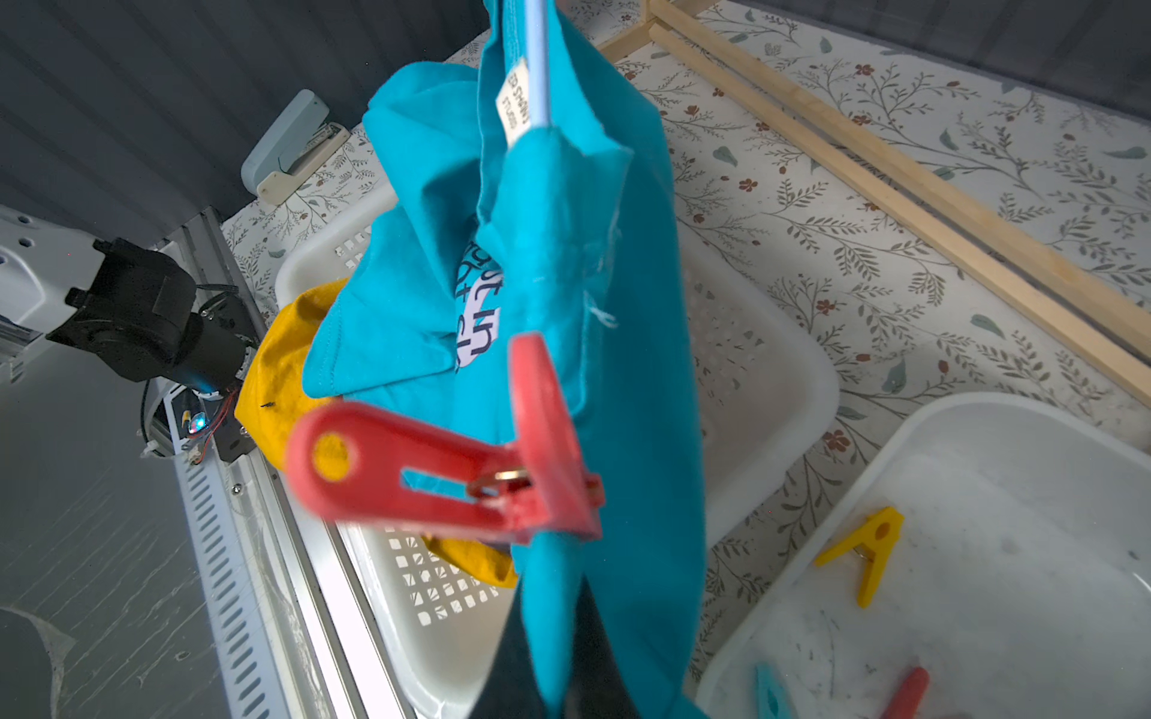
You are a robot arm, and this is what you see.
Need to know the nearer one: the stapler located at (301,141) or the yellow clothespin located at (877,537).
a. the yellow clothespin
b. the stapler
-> a. the yellow clothespin
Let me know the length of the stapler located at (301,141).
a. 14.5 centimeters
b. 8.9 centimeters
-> a. 14.5 centimeters
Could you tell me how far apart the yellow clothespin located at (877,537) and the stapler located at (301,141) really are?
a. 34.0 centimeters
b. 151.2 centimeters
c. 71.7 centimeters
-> c. 71.7 centimeters
